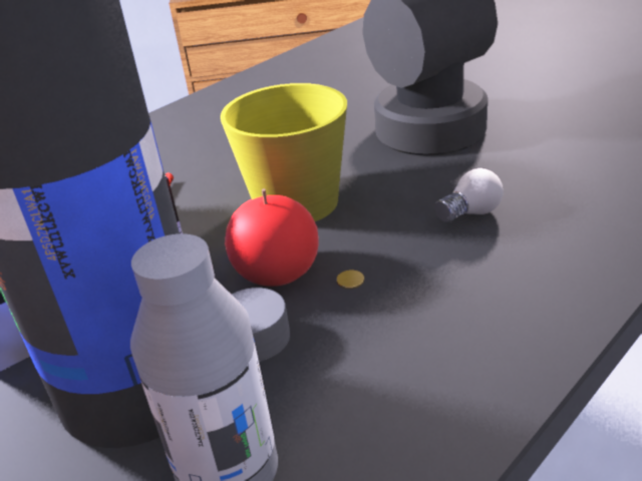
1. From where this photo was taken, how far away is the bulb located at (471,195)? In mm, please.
487 mm
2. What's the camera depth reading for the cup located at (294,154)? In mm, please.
476 mm
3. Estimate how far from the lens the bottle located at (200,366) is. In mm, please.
276 mm
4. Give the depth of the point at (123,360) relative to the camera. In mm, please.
332 mm
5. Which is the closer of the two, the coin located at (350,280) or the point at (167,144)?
The coin located at (350,280)
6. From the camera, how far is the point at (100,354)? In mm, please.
327 mm
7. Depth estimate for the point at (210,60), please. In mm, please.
1979 mm
